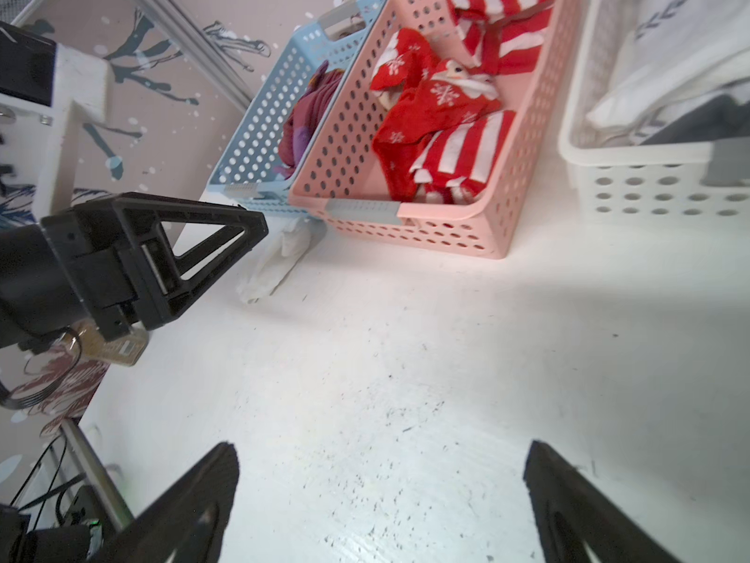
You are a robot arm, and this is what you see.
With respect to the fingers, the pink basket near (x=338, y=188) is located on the left.
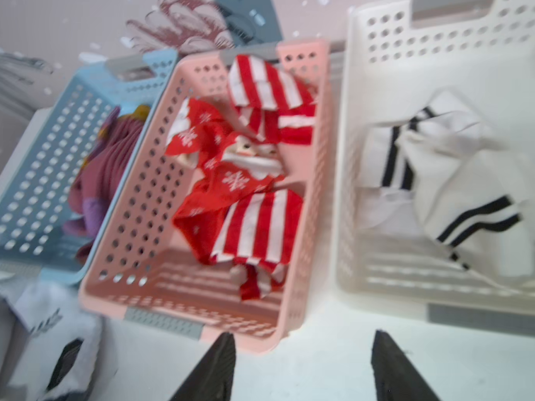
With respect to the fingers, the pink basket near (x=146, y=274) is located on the left.
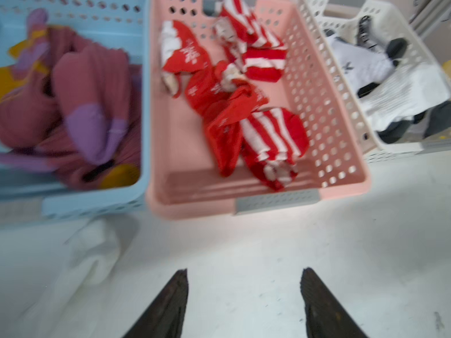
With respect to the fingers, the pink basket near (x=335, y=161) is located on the right.
